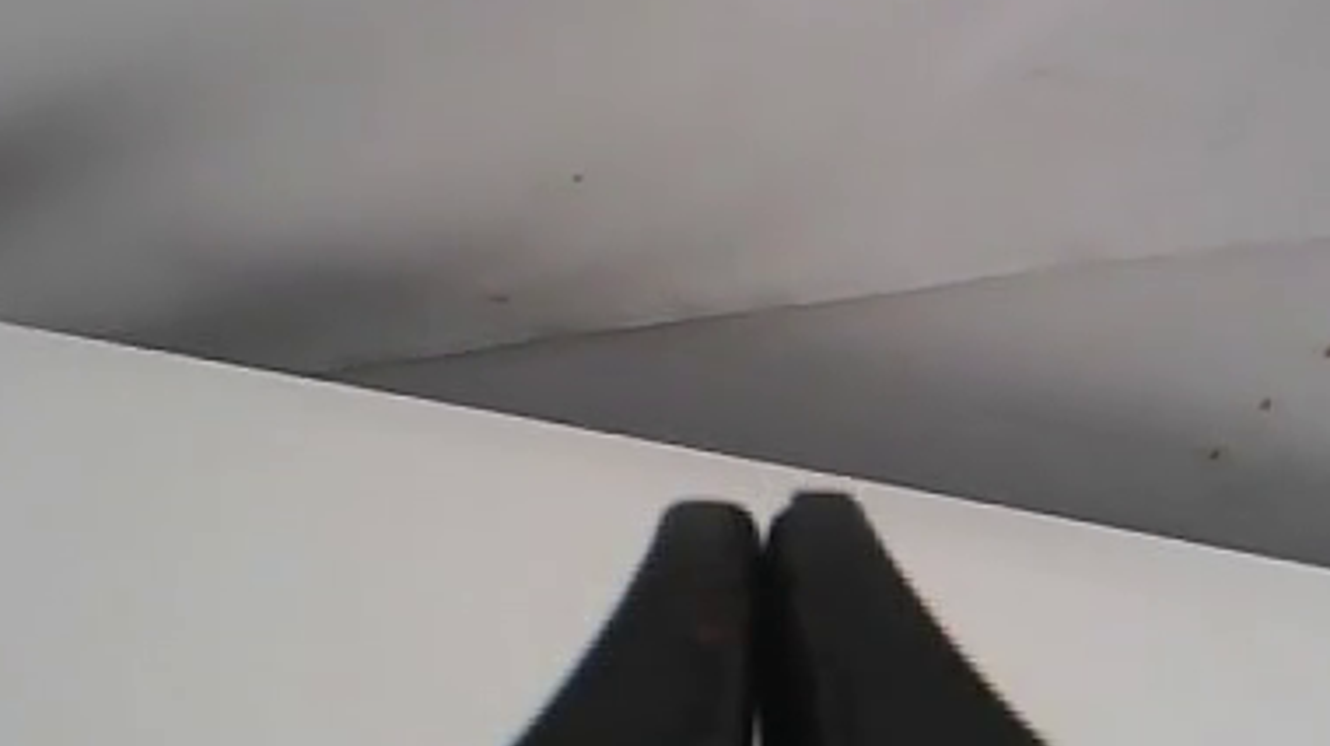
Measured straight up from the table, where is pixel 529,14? 5.6 in
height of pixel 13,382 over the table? 0.0 in
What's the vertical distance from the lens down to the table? 15.2 in
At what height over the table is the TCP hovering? 12.0 in
